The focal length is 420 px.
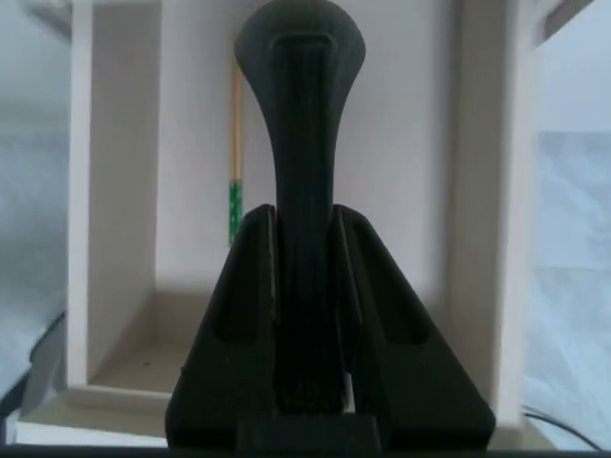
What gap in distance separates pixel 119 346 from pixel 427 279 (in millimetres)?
337

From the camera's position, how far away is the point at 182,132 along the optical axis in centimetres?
46.4

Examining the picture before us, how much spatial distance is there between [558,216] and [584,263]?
0.345 feet

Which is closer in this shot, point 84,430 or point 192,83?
point 84,430

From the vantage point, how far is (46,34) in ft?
0.981

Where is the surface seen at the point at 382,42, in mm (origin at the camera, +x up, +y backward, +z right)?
(206, -463, 84)

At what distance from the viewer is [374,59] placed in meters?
0.464

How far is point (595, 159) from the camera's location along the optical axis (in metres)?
0.822

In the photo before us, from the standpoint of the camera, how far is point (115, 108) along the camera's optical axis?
36.2 cm

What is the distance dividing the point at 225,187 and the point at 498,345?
314 mm

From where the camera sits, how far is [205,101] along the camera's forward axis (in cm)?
46.1

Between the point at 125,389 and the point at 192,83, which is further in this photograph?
the point at 192,83

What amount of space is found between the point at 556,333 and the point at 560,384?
0.344 feet

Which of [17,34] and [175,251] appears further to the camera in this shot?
[175,251]

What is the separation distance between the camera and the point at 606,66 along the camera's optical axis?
0.448 m

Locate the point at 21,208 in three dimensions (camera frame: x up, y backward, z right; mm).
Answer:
(50, -932, -681)

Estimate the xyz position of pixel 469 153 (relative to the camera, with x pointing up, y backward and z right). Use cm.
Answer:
(7.4, -41.4, 15.7)

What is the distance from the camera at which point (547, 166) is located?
2.707 ft

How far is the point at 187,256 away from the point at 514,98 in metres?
0.358

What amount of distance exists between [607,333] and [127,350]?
892 millimetres

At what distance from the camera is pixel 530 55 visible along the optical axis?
33.6 centimetres
